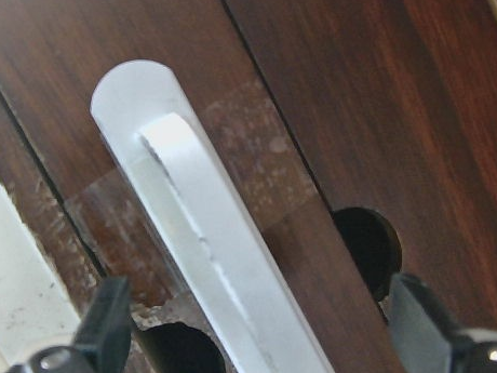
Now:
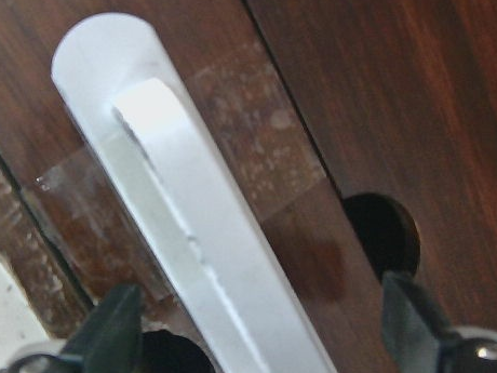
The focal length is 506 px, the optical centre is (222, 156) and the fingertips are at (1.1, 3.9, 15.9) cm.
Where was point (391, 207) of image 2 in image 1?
[375, 219]
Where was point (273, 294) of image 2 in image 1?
[269, 286]
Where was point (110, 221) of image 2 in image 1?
[136, 229]
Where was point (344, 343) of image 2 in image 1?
[334, 336]
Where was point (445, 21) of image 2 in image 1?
[419, 60]
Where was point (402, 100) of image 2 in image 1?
[383, 127]
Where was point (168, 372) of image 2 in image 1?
[183, 359]
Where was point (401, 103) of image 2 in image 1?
[382, 130]
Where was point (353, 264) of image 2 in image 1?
[343, 268]
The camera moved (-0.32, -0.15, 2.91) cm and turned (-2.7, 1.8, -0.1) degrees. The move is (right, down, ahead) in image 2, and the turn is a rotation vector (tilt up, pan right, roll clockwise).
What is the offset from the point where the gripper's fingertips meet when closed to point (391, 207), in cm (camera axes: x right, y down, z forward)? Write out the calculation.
In image 1: (375, 219)
Lens distortion: small
Corrected for the turn = (375, 219) rotated by (2.7, -1.8, 0.1) degrees = (357, 195)
Shift in x = 357 - 391 = -34 px
Pixels from centre = 357 - 222 = 135 px
Depth = (focal length × move right - pixels from centre × move ahead) / shift = (506 × (-0.32) - 135 × 2.91) / (-34) = (-161.92 - 392.85) / (-34) = -554.77 / (-34) = 16.3 cm
Right of the camera = (x - centre x) × depth / focal length = (391 - 222) × 16.3 / 506 = 5.4 cm
Down from the camera = (y - centre y) × depth / focal length = (207 - 156) × 16.3 / 506 = 1.6 cm
From the fingertips = (right, down, depth) - fingertips = (5.4, 1.6, 16.3) - (1.1, 3.9, 15.9) = (4.3, -2.3, 0.4) cm
Would the fingertips close on that exact spot? no
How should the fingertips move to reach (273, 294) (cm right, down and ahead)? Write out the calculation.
In image 1: (269, 286)
Lens distortion: small
Corrected for the turn = (269, 286) rotated by (2.7, -1.8, 0.1) degrees = (252, 261)
Shift in y = 261 - 294 = -33 px
Pixels from centre = 261 - 156 = 105 px
Depth = (focal length × move down - pixels from centre × move ahead) / shift = (506 × (-0.15) - 105 × 2.91) / (-33) = (-75.9 - 305.55) / (-33) = -381.45 / (-33) = 11.6 cm
Right of the camera = (x - centre x) × depth / focal length = (273 - 222) × 11.6 / 506 = 1.2 cm
Down from the camera = (y - centre y) × depth / focal length = (294 - 156) × 11.6 / 506 = 3.2 cm
From the fingertips = (right, down, depth) - fingertips = (1.2, 3.2, 11.6) - (1.1, 3.9, 15.9) = (0.1, -0.7, -4.3) cm
Would the fingertips close on that exact spot? maybe
